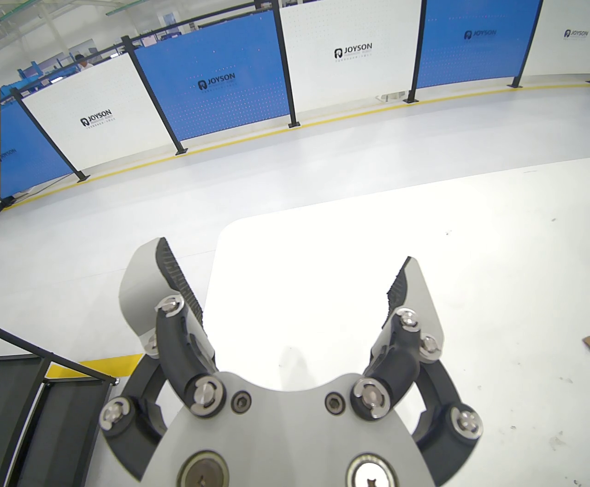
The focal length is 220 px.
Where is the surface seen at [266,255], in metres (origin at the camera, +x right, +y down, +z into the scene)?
(-0.034, 0.010, 0.369)

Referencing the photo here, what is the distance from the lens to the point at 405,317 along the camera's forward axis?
3.30 inches

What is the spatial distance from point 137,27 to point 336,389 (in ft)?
12.28

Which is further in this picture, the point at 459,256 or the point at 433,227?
the point at 433,227

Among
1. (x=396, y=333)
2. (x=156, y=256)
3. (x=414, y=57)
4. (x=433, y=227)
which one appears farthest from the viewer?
(x=414, y=57)

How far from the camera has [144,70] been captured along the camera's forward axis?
186.3 cm

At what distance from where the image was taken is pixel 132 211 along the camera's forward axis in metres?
1.80

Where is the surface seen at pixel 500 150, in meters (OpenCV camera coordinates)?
(1.708, -0.791, 1.638)

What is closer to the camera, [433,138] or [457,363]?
[457,363]

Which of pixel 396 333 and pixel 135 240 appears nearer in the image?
pixel 396 333

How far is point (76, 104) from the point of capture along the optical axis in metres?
1.89

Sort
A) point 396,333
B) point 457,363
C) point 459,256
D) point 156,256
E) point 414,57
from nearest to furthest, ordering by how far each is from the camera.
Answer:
1. point 396,333
2. point 156,256
3. point 457,363
4. point 459,256
5. point 414,57

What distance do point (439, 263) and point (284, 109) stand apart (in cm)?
254.7

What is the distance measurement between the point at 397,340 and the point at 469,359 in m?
0.23

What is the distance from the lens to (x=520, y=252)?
11.44 inches

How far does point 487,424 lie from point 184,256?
1445 mm

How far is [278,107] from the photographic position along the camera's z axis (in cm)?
230.6

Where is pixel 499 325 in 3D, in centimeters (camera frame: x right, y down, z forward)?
(24.3, 8.7, 23.6)

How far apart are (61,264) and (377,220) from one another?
6.951ft

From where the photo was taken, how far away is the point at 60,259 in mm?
1542

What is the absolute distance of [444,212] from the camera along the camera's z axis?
36.7 centimetres

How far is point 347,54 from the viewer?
83.79 inches

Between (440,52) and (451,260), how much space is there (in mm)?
3195
